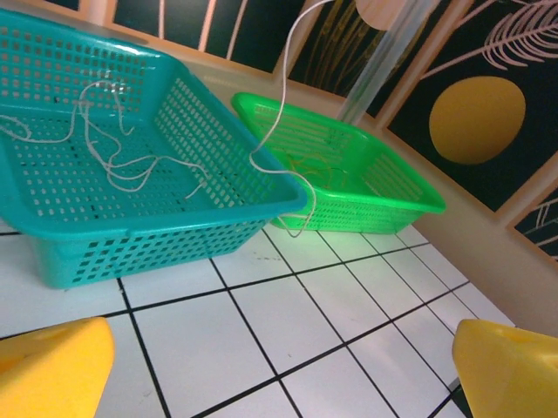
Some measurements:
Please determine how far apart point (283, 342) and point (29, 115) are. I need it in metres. around 0.406 metres
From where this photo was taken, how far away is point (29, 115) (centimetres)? around 42.0 centimetres
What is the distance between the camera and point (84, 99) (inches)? around 18.2 inches
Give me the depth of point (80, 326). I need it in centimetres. around 8.3 centimetres
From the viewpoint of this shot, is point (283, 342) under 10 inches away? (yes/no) no
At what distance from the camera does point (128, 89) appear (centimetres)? around 49.4 centimetres
